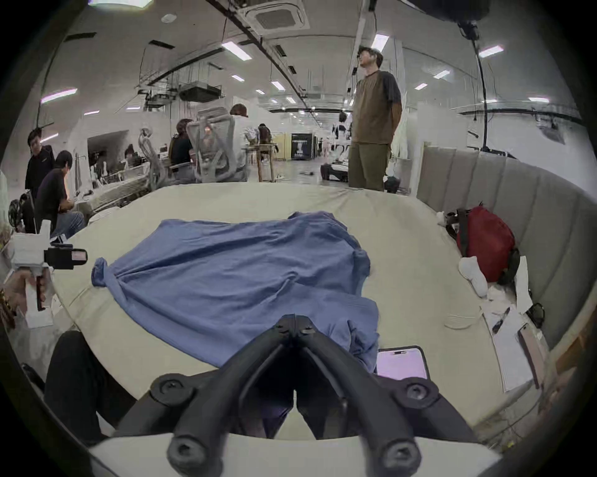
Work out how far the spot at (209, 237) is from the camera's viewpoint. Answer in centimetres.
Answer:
46.2 cm, roughly.
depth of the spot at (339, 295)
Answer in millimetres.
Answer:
Around 295 mm.
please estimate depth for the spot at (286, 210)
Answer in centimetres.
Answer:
Around 66.0 cm.
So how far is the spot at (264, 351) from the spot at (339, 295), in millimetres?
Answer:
Straight line: 246 mm.
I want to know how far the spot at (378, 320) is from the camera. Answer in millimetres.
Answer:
Approximately 249 mm.
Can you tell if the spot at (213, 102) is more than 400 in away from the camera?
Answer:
No
